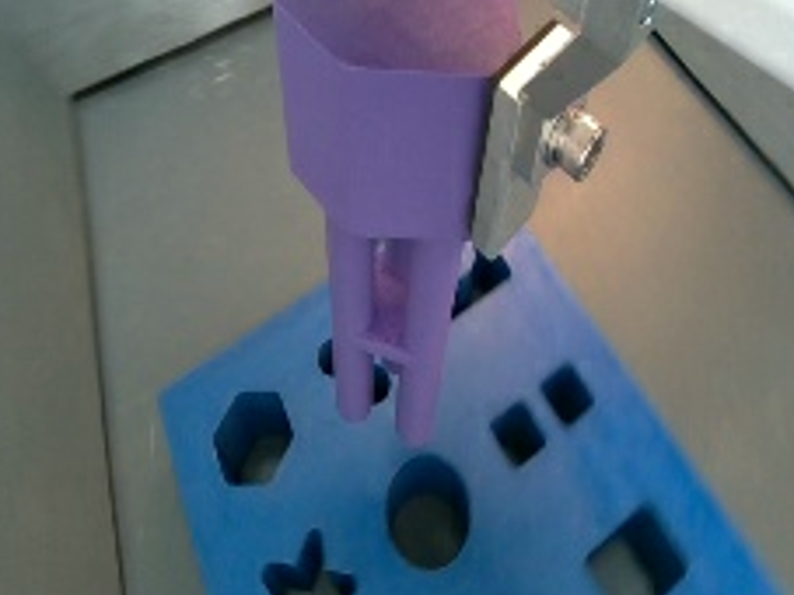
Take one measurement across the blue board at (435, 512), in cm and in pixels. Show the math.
Physical size ≈ 23.8 cm
Edge pixels: (205, 574), (675, 448)
Size in the image = √((675 − 205)² + (574 − 448)²) = 487 px
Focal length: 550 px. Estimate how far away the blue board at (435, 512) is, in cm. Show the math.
Depth = focal length × physical size ÷ size in the image = 550 × 23.8 ÷ 487 = 26.9 cm
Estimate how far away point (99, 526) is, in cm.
31.3
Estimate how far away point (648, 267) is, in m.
0.381
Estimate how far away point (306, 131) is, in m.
0.155
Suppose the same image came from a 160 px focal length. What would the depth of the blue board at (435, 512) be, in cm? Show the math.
Depth = focal length × physical size ÷ size in the image = 160 × 23.8 ÷ 487 = 7.8 cm
